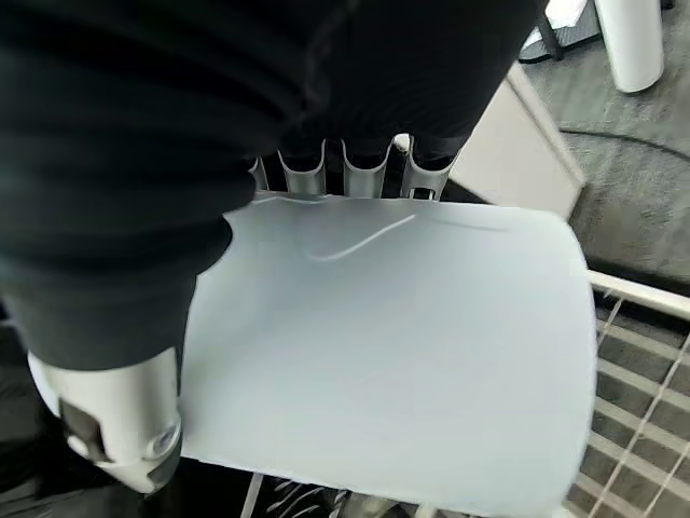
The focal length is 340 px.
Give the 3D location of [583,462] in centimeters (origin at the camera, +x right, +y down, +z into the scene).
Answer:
(40.2, 29.0, 52.8)

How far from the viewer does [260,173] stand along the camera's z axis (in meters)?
0.125

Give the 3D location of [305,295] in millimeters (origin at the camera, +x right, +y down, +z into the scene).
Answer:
(-6, 5, 94)

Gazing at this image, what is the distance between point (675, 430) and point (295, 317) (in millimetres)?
642

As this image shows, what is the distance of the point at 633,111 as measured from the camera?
52.5 cm

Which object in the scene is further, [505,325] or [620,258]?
[620,258]

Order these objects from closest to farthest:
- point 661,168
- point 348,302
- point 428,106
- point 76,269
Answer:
1. point 76,269
2. point 428,106
3. point 348,302
4. point 661,168

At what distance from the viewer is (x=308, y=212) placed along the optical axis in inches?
4.03

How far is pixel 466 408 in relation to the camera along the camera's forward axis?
86mm

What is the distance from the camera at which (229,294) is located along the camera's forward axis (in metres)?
0.095

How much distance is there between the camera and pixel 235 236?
0.321 ft

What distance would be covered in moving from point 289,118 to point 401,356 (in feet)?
0.205

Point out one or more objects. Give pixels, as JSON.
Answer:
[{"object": "pale grey-white squarish plate", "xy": [388, 362]}]

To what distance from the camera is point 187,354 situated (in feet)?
0.301

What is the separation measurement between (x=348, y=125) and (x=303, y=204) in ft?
0.104

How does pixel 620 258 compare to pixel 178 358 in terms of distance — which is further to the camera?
pixel 620 258

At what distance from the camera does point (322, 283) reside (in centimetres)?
9.5

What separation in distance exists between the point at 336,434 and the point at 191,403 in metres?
0.039
